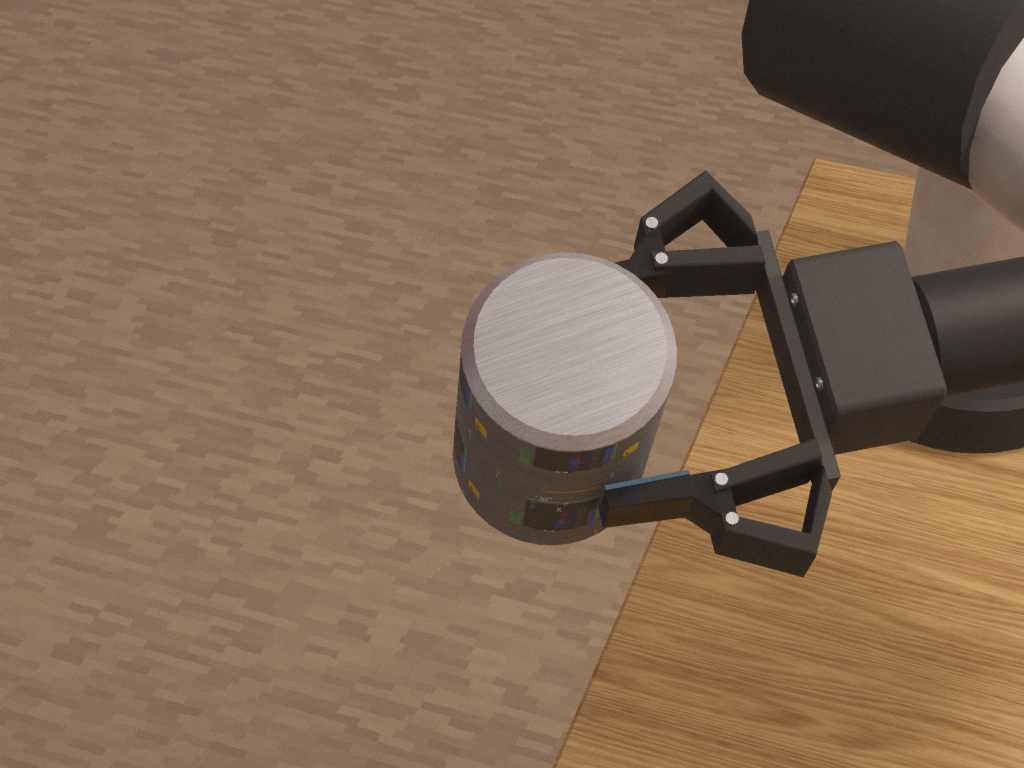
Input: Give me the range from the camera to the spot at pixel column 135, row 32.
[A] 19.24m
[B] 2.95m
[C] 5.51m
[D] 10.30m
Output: B
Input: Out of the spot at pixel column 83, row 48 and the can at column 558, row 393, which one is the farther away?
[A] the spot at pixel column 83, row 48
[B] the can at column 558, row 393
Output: A
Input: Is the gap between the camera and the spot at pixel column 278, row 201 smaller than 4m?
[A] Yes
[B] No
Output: A
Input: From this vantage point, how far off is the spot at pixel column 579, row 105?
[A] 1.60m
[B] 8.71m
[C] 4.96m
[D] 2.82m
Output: D
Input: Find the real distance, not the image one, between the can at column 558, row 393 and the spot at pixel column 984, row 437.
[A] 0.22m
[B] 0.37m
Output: B
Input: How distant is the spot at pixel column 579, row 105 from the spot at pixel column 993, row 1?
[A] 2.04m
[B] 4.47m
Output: A
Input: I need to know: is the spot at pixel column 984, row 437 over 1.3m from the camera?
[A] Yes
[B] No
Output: B
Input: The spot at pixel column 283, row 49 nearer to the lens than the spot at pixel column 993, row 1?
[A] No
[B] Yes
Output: A
